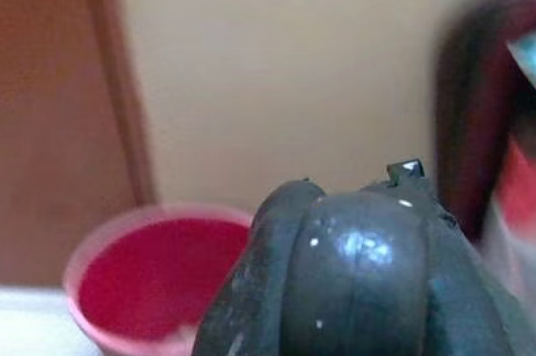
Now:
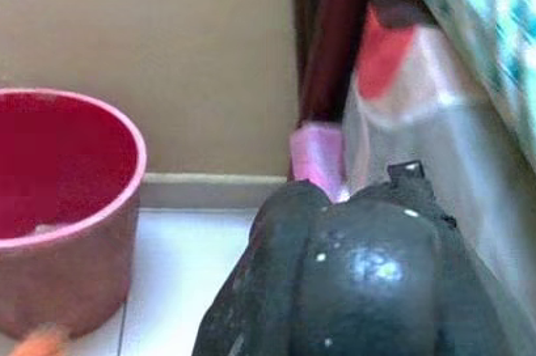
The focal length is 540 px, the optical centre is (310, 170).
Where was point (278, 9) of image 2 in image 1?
[416, 136]
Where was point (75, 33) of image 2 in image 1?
[233, 159]
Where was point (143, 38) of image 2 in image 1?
[291, 163]
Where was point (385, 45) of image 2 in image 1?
[533, 178]
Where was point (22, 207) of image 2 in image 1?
[176, 313]
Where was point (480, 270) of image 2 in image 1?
on the gripper
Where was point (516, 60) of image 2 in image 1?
out of view
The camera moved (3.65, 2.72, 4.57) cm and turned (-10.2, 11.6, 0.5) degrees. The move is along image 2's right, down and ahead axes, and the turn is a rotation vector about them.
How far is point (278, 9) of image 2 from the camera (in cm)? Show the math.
Match in image 1: (416, 136)
Lens distortion: small
With the camera's turn undone = (416, 136) rotated by (10.2, -11.6, -0.5) degrees = (306, 38)
Parallax in y = 38 - 9 = 29 px
Pixels from centre = 38 - 170 = -132 px
Depth = (focal length × move down - pixels from centre × move ahead) / parallax = (540 × 2.72 - (-132) × 4.57) / 29 = (1468.8 - (-603.24)) / 29 = 2072.04 / 29 = 71.4 cm
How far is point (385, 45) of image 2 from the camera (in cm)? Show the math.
Match in image 1: (533, 178)
Lens distortion: small
With the camera's turn undone = (533, 178) rotated by (10.2, -11.6, -0.5) degrees = (415, 82)
Parallax in y = 82 - 45 = 37 px
Pixels from centre = 82 - 170 = -88 px
Depth = (focal length × move down - pixels from centre × move ahead) / parallax = (540 × 2.72 - (-88) × 4.57) / 37 = (1468.8 - (-402.16)) / 37 = 1870.96 / 37 = 50.6 cm
